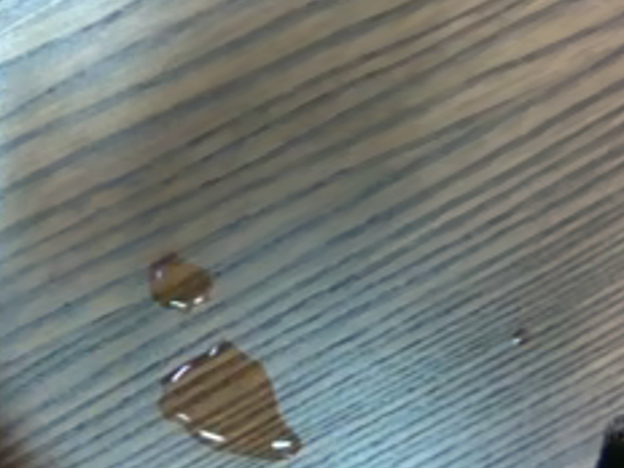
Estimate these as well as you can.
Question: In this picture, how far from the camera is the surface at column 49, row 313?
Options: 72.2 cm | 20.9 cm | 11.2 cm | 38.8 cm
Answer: 20.9 cm

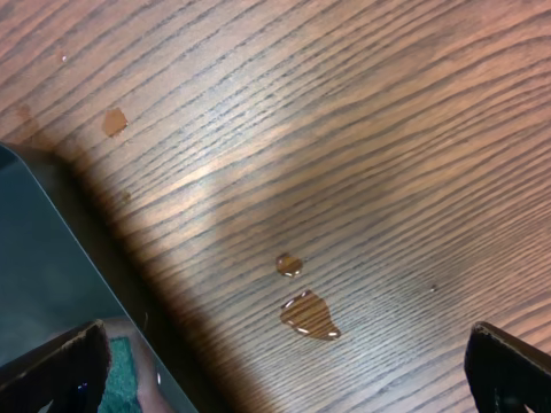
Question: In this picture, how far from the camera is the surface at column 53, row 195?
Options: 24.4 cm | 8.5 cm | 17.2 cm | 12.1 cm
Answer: 17.2 cm

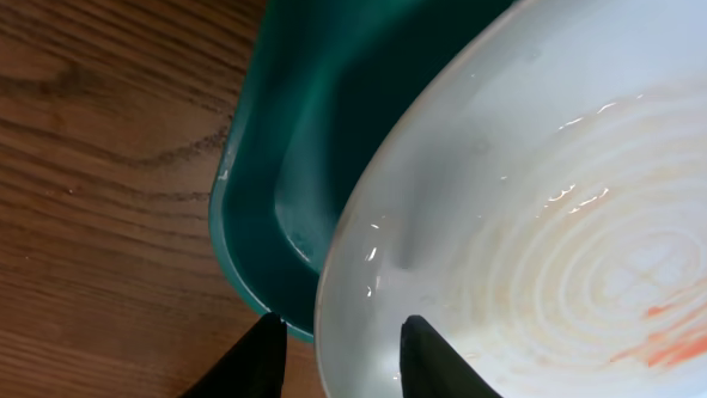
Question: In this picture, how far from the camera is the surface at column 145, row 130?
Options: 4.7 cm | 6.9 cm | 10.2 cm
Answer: 10.2 cm

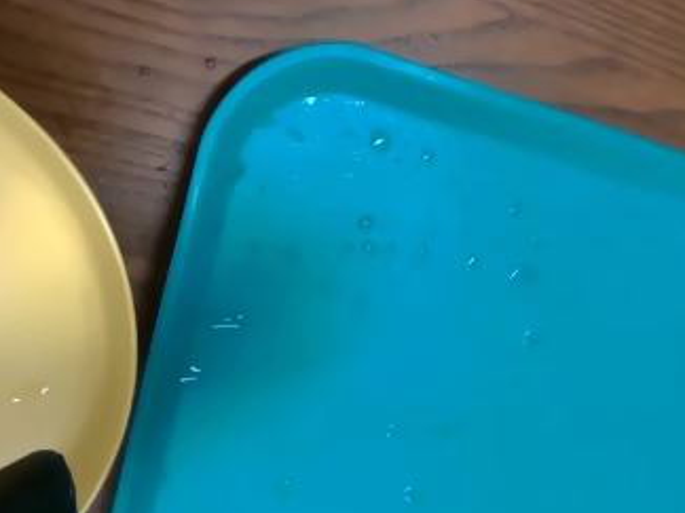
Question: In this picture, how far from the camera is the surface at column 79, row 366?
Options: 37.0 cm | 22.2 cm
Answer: 22.2 cm

